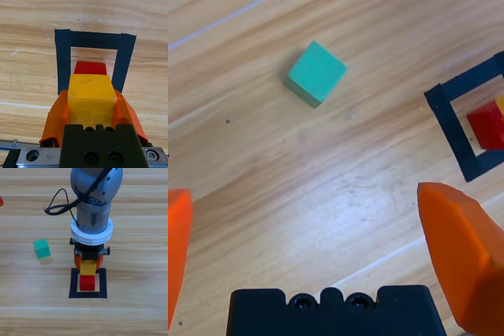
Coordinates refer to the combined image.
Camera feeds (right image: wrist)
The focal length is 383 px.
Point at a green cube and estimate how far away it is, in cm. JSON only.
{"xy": [314, 73], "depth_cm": 33.6}
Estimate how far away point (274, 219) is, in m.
0.381
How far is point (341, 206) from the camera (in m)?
0.384
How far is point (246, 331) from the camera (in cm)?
7.1
